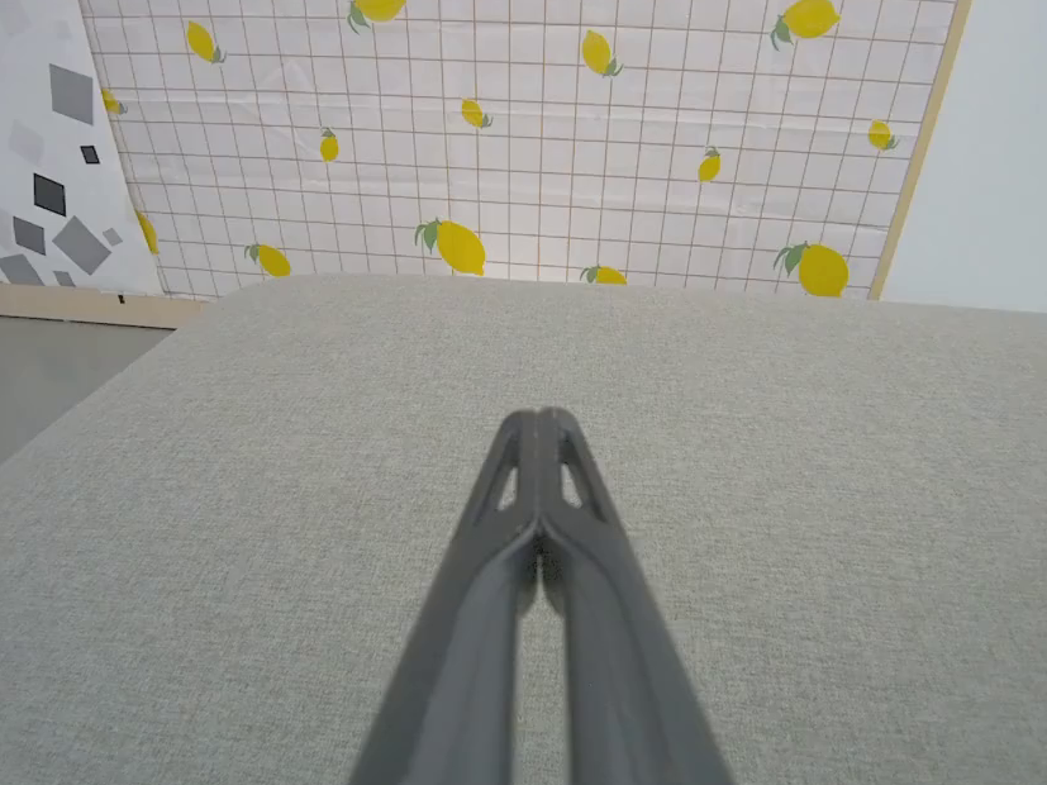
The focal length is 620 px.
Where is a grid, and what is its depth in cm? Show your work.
Position in the image: (570, 184)
Opposite edges: (114, 126), (920, 124)
Size in pixels = sqrt((920 - 114)**2 + (126 - 124)**2) = 806 px
Real size ~ 125.4 cm
Depth = focal length * real size / size in pixels = 620 * 125.4 / 806 = 96.5 cm
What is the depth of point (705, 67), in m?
0.870
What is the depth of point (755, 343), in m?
0.424
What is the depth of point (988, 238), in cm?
107.0
